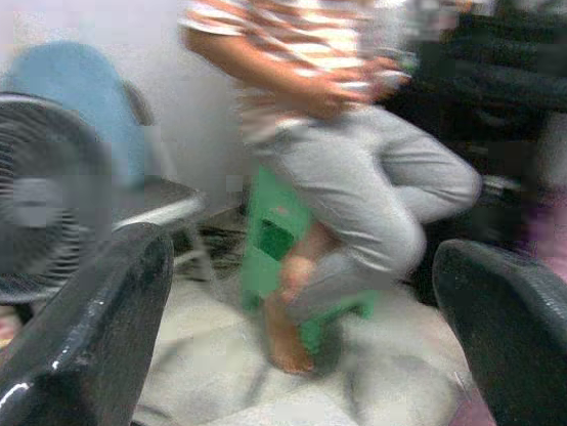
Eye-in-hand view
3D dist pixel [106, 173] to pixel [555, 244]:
95.4 centimeters
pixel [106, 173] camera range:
61.5 centimeters
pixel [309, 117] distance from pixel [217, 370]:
71.5 centimeters
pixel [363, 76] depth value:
106.7 centimeters
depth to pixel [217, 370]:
112.7 centimeters
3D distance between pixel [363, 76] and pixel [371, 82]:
2.7 centimeters
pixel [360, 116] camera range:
101.4 centimeters
